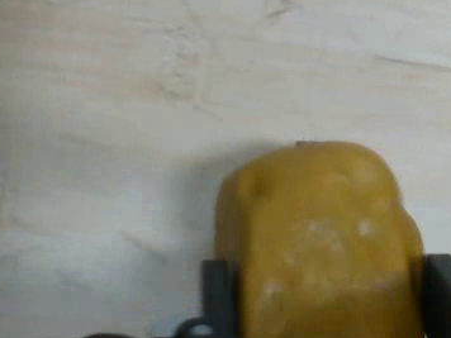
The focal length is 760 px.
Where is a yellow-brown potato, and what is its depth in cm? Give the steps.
Pixel: (330, 274)
Opposite edges: (238, 280), (421, 277)
Size in pixels = √((421 - 238)² + (280 - 277)²) = 183 px
Real size ≈ 4.5 cm
Distance from the camera = focal length × real size / size in pixels = 760 × 4.5 / 183 = 18.7 cm
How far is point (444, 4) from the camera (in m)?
0.266
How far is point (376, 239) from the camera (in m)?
0.184
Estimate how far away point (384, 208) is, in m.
0.189
